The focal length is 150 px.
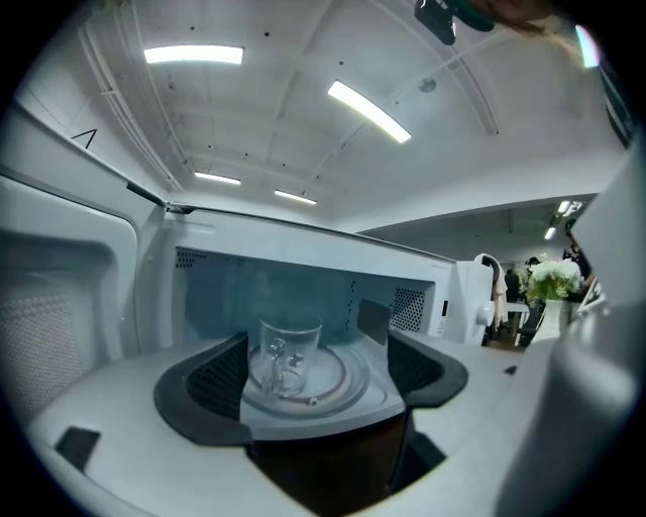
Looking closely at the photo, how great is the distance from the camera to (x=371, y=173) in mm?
3747

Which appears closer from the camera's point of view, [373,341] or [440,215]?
[373,341]

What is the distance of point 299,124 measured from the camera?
259.9cm

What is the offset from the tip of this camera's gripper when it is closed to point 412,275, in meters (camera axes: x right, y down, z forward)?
(0.093, -0.034, 0.048)

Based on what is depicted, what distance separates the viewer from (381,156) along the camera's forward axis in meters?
3.07

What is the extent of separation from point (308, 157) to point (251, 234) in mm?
4386

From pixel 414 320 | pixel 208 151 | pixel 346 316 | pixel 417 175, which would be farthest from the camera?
pixel 208 151

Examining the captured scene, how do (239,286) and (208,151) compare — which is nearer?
(239,286)

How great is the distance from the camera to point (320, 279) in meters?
0.40

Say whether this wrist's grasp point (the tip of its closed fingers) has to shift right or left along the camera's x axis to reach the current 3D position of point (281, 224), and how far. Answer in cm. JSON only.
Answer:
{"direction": "left", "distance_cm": 4.1}

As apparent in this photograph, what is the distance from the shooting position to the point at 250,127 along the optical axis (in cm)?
265.0

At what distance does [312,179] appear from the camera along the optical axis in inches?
176.31

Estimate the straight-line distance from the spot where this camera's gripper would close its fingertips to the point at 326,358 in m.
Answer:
0.21

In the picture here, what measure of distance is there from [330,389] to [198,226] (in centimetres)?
25.3

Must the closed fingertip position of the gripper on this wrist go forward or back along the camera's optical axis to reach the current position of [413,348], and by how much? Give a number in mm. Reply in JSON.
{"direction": "back", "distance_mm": 51}

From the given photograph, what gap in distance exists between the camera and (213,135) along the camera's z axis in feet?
8.92

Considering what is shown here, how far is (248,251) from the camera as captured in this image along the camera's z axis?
112mm

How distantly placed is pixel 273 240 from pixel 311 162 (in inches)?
177.71

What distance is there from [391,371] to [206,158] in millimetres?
5743

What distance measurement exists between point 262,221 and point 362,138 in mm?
3713

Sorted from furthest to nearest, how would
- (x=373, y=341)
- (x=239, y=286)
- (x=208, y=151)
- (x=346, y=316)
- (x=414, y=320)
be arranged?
(x=208, y=151) → (x=346, y=316) → (x=239, y=286) → (x=373, y=341) → (x=414, y=320)

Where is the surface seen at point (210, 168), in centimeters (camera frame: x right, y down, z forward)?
(-359.1, -289.8, 381.2)

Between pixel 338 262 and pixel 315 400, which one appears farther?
pixel 315 400

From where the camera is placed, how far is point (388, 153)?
9.684 feet

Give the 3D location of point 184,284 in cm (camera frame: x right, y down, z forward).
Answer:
(-12.6, 2.4, 11.0)

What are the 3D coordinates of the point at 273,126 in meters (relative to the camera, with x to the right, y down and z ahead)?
(-1.094, -2.912, 2.660)

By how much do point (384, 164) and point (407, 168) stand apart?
0.67 m
